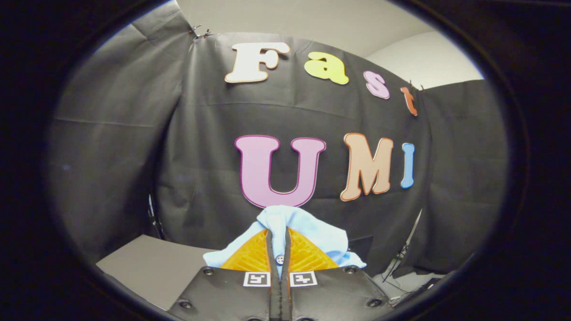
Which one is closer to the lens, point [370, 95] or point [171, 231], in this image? point [171, 231]
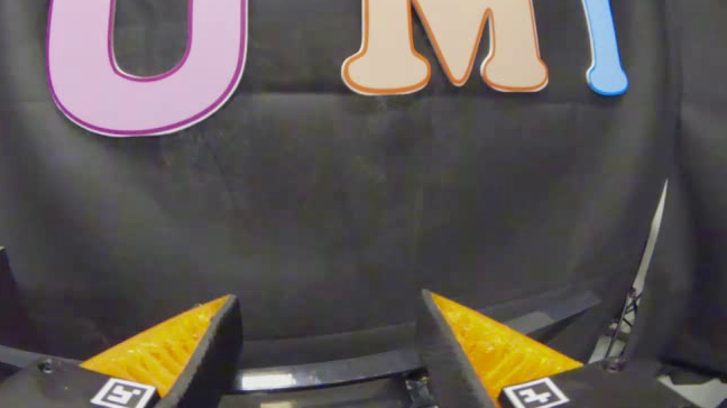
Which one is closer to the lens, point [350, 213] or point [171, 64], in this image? point [171, 64]
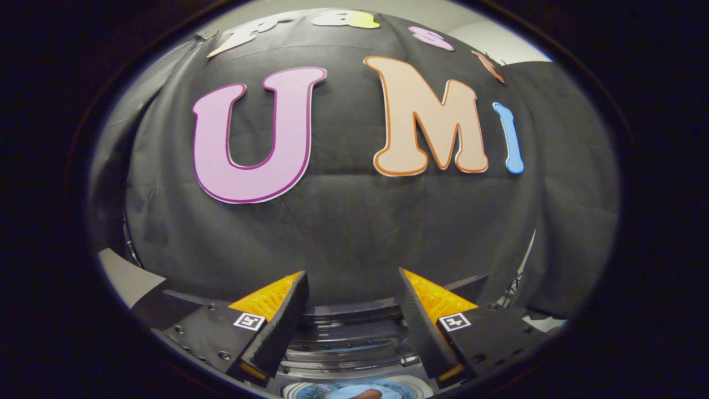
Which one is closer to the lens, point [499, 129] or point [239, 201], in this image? point [239, 201]
